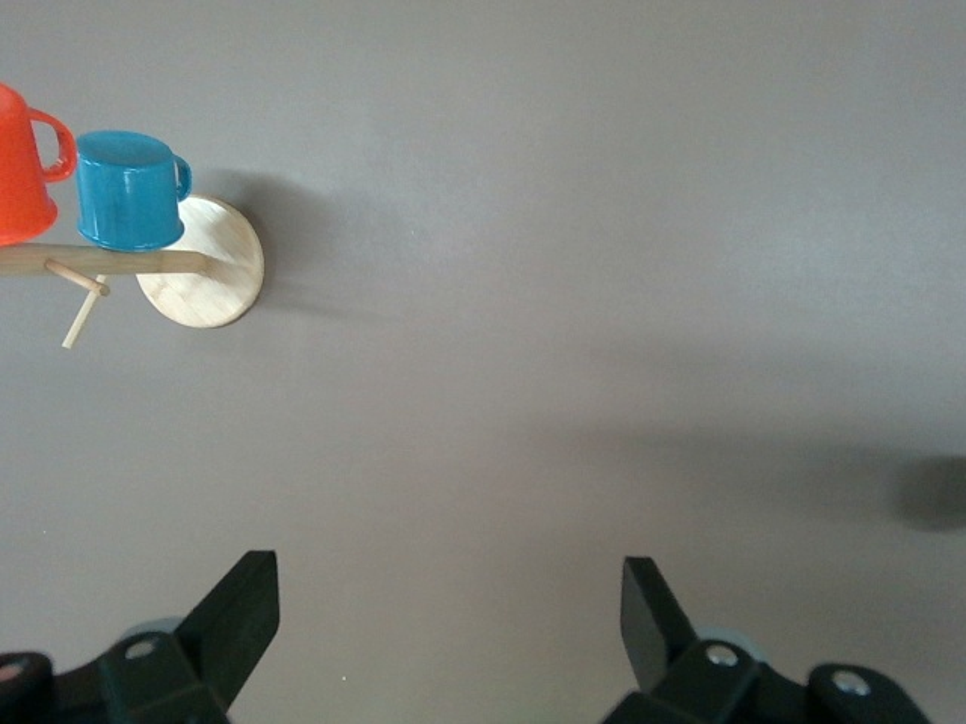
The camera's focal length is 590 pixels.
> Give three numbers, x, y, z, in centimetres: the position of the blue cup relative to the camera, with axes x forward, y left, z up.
(42.7, 26.2, 13.8)
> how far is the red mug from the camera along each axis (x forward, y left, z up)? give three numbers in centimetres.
(32.8, 26.0, 8.9)
